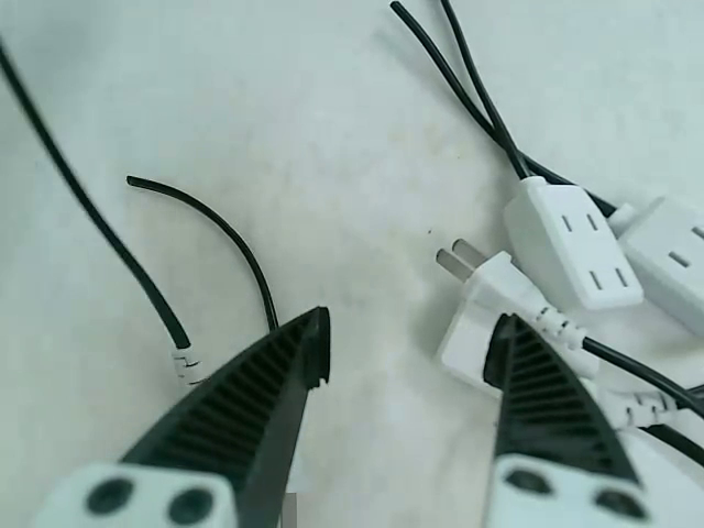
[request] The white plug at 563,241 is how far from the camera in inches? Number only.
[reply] 6.7
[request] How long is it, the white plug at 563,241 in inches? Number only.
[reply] 2.1
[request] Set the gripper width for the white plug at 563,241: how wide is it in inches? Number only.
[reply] 1.3
